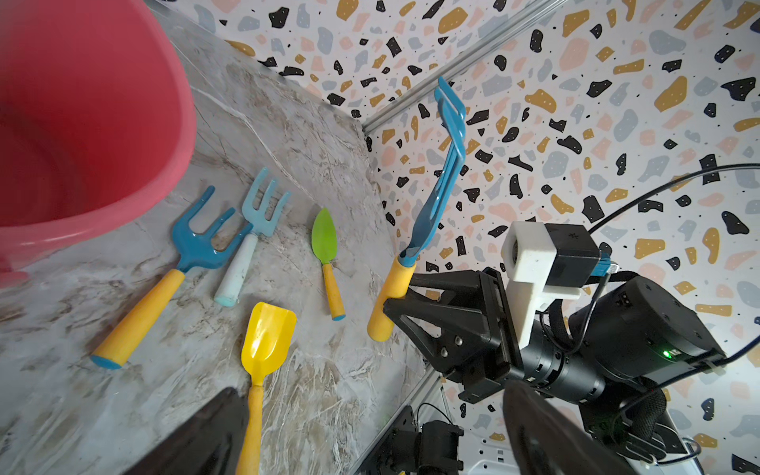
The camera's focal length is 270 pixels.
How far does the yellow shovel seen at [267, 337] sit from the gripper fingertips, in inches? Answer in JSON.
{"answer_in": 12.8}
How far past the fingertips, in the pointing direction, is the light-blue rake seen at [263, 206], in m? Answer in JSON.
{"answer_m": 0.354}
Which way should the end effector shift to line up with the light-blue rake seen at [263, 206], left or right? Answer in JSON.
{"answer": "left"}
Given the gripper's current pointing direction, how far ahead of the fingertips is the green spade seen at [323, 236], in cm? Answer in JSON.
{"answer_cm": 41.7}
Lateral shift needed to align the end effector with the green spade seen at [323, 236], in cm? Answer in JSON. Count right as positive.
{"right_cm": -10.2}
